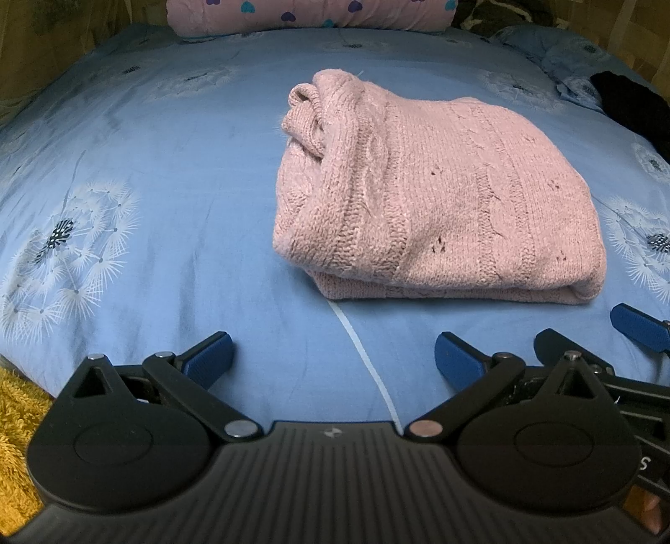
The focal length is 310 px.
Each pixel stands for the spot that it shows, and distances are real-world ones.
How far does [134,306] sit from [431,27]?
40.61 inches

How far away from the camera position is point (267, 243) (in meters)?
0.213

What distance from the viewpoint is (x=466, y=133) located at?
19.8 cm

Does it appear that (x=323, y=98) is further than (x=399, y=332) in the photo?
Yes

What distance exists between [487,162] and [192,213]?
0.225 m

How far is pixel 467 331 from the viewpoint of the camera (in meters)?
0.156

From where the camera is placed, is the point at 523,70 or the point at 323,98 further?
the point at 523,70

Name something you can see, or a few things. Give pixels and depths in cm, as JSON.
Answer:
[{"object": "pink knitted sweater", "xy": [435, 196], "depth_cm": 16.1}, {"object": "blue bed sheet", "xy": [167, 167], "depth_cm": 30.4}]

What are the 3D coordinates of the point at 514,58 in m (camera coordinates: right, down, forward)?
(0.532, -0.608, 0.656)

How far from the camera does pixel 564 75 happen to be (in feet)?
1.708

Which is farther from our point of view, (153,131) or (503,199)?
(153,131)

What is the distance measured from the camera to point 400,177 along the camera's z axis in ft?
0.552

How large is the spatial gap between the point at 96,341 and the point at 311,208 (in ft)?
0.533

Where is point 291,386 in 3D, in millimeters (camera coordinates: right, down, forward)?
(-21, 61, 150)

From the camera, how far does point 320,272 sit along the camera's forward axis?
6.24 inches

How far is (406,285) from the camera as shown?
0.157 m

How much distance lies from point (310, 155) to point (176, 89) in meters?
0.480

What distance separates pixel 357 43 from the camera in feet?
2.099
